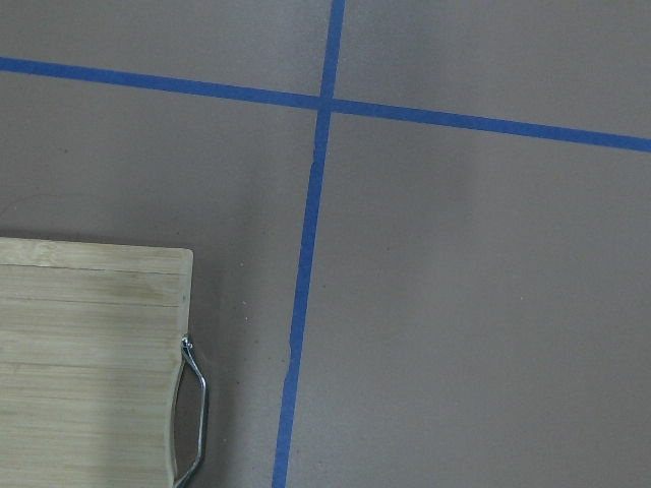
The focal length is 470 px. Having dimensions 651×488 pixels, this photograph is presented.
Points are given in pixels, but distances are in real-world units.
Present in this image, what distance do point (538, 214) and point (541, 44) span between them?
13.6 cm

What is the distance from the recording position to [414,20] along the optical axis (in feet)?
1.211

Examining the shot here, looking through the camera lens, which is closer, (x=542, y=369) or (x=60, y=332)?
(x=60, y=332)

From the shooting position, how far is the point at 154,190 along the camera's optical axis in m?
0.355

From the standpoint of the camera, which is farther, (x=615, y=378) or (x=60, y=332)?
(x=615, y=378)

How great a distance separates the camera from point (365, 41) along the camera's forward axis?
1.203 feet

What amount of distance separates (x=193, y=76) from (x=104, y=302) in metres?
0.180

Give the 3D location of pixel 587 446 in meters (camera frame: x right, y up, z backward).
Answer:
(0.204, -0.160, -0.364)

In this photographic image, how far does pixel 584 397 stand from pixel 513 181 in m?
0.178

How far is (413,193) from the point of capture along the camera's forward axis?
1.196ft

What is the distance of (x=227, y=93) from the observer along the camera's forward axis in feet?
1.180

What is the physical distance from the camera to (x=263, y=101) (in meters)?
0.361

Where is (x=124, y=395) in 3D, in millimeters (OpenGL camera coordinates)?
(-142, -108, -330)

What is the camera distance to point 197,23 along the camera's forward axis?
361mm

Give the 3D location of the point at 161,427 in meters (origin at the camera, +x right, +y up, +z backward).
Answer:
(-0.116, -0.131, -0.331)

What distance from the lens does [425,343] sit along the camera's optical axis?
0.361 metres

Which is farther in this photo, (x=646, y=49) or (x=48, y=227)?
(x=646, y=49)

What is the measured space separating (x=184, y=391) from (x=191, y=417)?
2.0cm

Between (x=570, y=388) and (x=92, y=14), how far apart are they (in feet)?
1.537

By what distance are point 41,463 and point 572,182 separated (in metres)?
0.444

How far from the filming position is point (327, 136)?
0.363 metres
